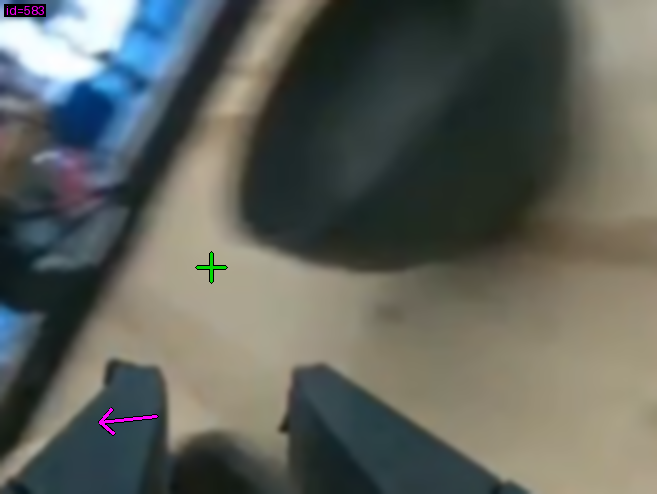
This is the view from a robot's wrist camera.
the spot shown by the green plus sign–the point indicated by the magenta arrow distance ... 46.9 centimeters
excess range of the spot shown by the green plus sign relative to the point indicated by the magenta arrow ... 46.6 centimeters
